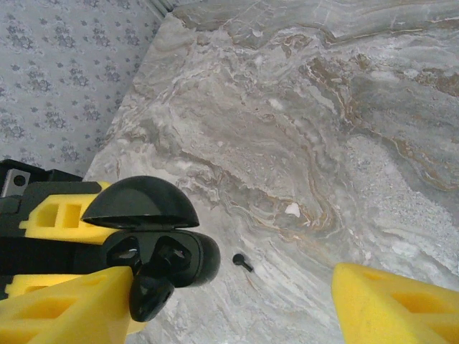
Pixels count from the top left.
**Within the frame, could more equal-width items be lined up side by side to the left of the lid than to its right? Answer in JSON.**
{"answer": "no"}

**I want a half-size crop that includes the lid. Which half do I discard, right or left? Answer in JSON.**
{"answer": "right"}

